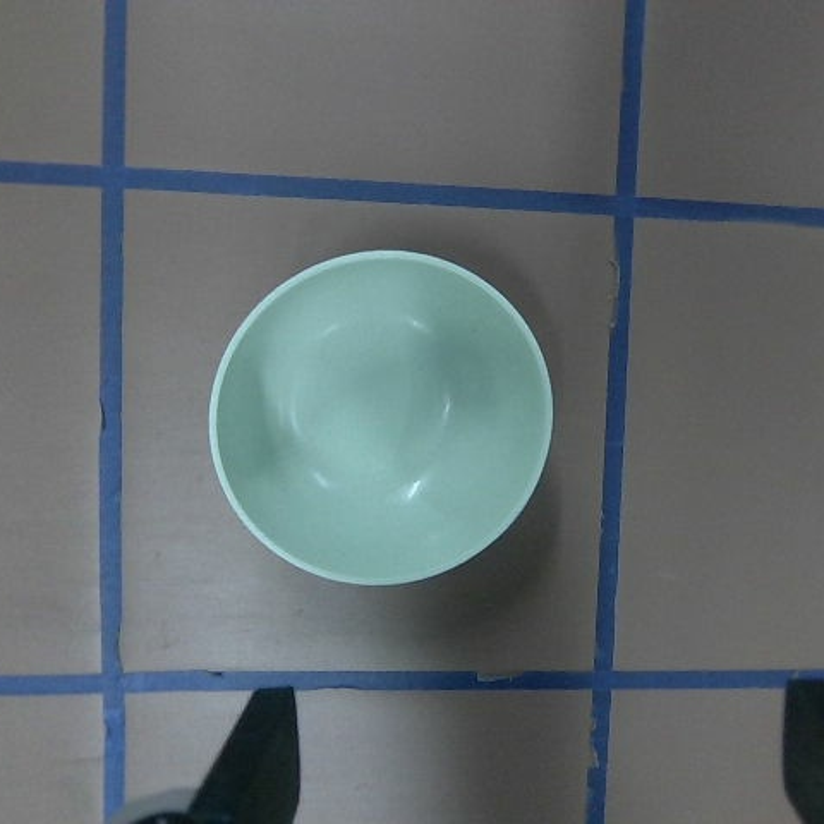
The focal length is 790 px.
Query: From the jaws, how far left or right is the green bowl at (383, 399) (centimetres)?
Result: Best guess: 5.7 centimetres left.
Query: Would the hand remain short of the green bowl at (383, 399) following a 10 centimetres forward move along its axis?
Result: yes
